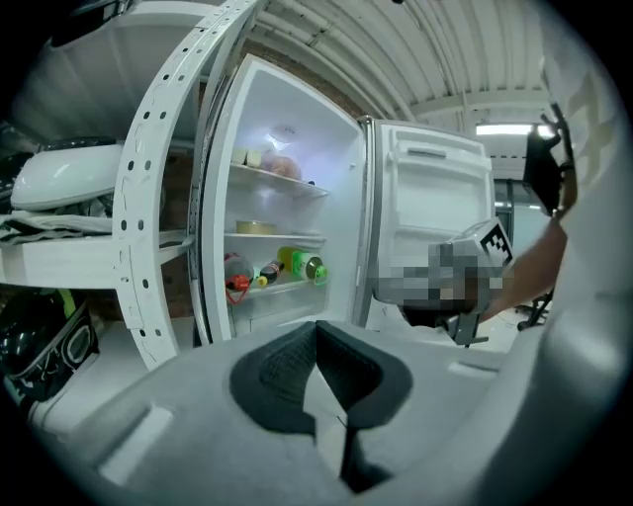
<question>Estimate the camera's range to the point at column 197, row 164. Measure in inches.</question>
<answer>Looks like 18.2in.</answer>
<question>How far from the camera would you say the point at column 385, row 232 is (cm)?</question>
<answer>45.1cm from the camera.</answer>
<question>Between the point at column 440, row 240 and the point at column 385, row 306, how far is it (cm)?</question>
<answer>28.1cm or so.</answer>
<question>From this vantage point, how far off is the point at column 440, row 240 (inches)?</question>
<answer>Maybe 15.3in.</answer>
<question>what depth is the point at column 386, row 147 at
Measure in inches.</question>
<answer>Approximately 16.5in.</answer>
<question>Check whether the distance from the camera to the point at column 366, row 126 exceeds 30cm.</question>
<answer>Yes.</answer>
